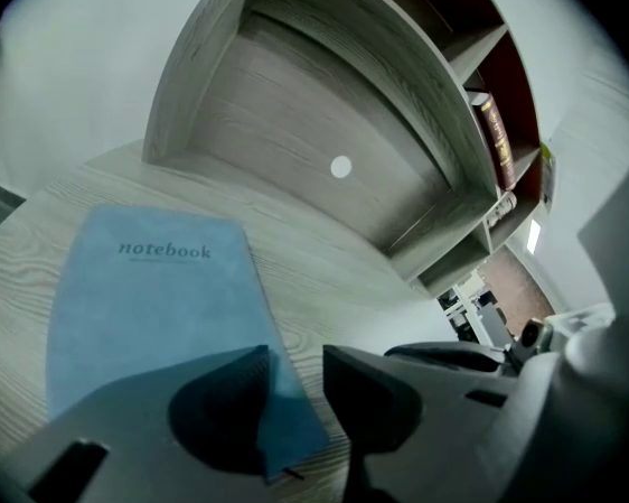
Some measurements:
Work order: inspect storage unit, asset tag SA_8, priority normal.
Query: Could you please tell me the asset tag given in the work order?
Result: The asset tag given in the work order is SA_8.
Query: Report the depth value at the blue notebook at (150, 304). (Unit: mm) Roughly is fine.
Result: 72 mm
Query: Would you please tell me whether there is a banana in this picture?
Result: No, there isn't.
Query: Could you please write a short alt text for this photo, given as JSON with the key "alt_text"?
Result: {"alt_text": "Wide-angle view past a gripper's dark jaws of an item lying on a pale wood-grain surface beside a shelving unit."}
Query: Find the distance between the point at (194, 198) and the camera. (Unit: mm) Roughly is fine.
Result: 173 mm
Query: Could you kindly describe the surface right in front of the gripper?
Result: It is a pale surface with a visible wood-grain pattern.
